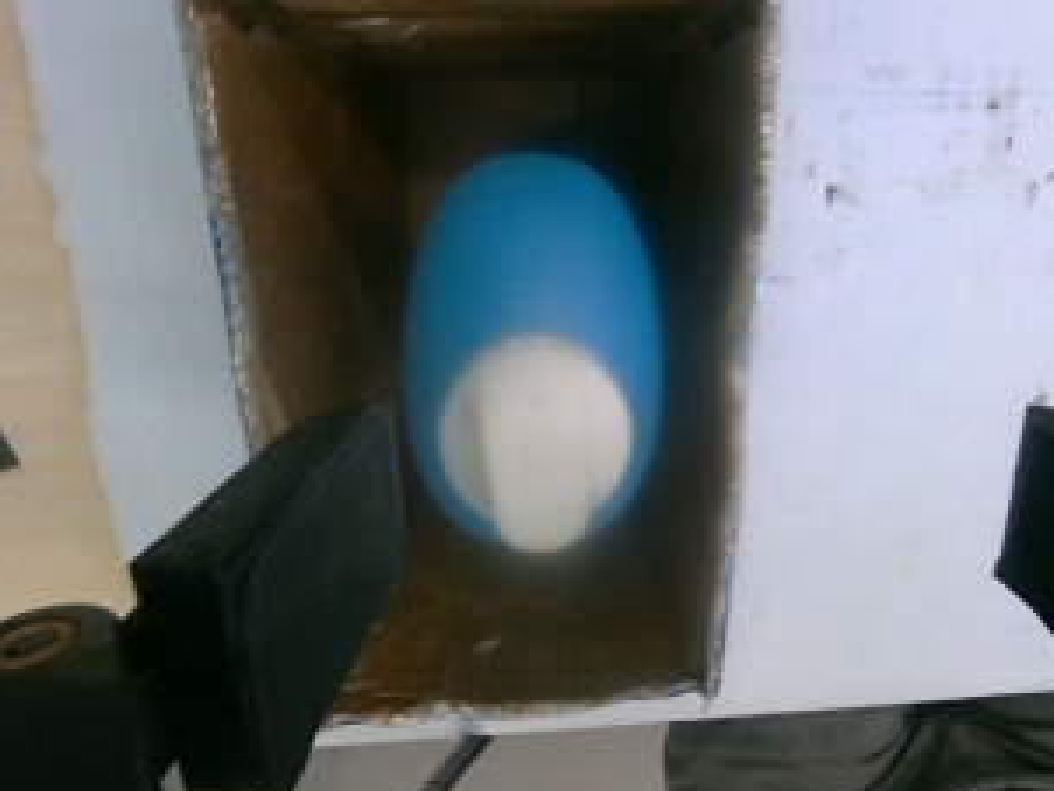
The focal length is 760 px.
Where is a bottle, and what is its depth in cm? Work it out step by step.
Location: (530, 302)
Edges: (404, 351), (663, 351)
Size in the image = 663 - 404 = 259 px
Real size: about 5.2 cm
Distance = focal length * real size / size in the image = 760 * 5.2 / 259 = 15.3 cm
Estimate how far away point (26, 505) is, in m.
0.332
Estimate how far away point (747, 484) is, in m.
0.351
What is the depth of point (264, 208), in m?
0.154
